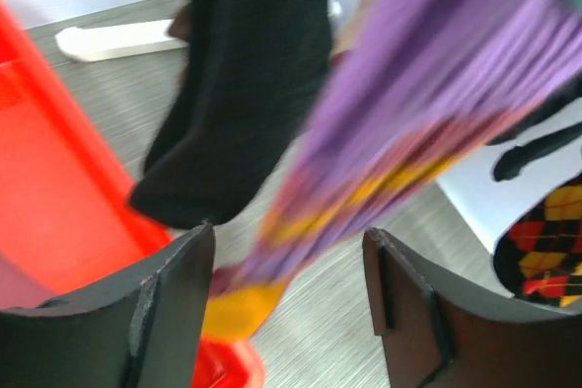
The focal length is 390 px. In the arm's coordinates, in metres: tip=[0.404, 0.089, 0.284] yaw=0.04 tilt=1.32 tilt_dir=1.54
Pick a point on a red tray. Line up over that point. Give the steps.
Red tray: at (55, 188)
Spot straight below the gripper: (226, 321)
Error right in the picture ≈ -0.178 m
Error up in the picture ≈ 0.117 m
Picture right, in the arm's axes = (cos(yaw), sin(yaw)) = (cos(0.04), sin(0.04)) = (0.999, 0.040)
Picture up, in the arm's axes = (-sin(yaw), cos(yaw)) = (-0.040, 0.999)
Move = error right * picture right + error up * picture up = -0.178 * (0.999, 0.040) + 0.117 * (-0.040, 0.999) = (-0.183, 0.110) m
Target = tip + move = (0.404, 0.089) + (-0.183, 0.110) = (0.221, 0.199) m
Distance to move = sqrt((-0.183)^2 + 0.110^2) = 0.214 m
Already lined up (within 0.02 m)? 0.214 >= 0.02, so no
